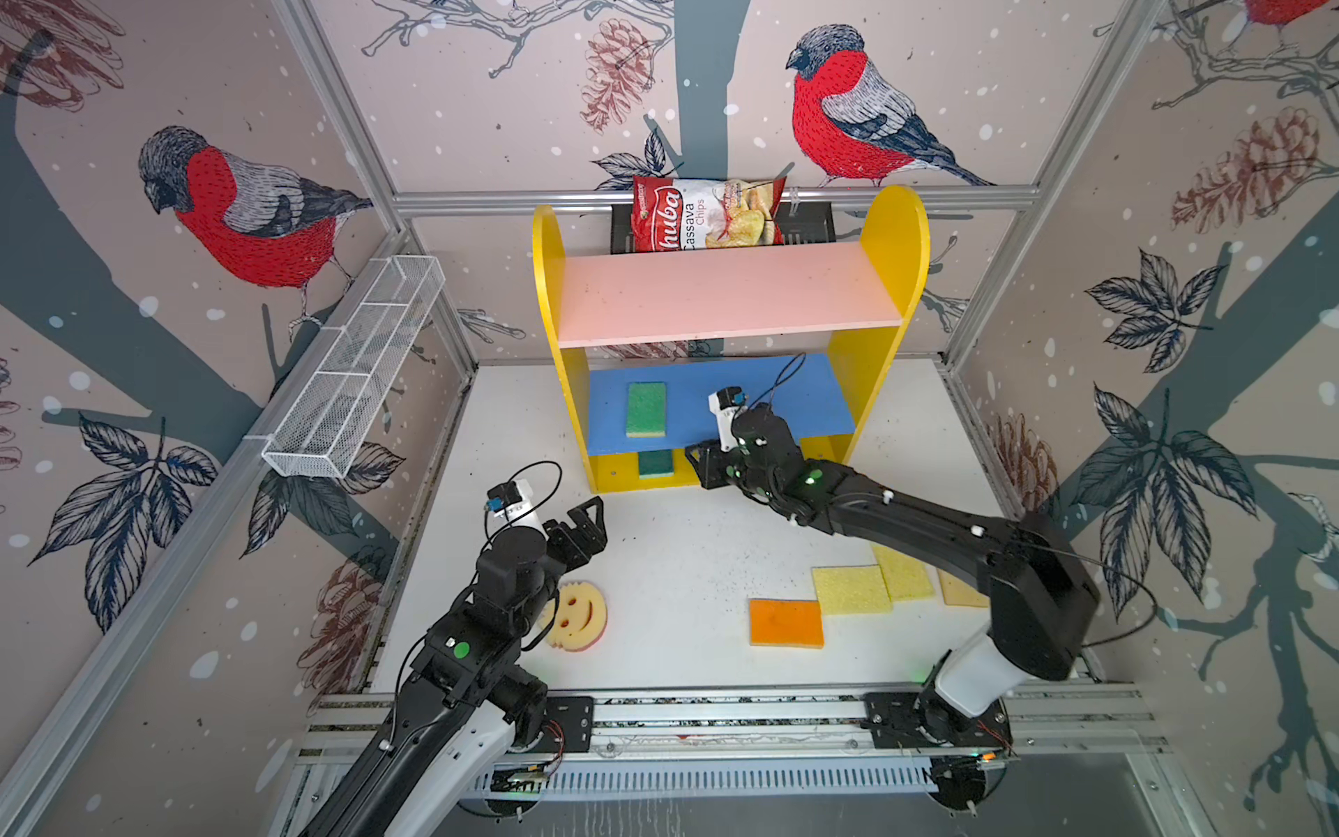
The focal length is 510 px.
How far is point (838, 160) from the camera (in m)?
0.92
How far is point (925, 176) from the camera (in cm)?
94.0
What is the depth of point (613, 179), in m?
0.94
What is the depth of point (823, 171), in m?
0.94
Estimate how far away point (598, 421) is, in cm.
94.6
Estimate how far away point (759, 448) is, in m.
0.64
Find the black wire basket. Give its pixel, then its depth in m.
(803, 220), 0.950 m
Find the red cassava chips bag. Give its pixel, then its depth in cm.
(670, 215), 88.3 cm
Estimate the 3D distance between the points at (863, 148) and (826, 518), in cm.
68.4
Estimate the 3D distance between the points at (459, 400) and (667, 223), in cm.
69.0
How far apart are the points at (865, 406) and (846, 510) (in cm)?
34.4
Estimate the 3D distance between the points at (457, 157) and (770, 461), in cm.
77.5
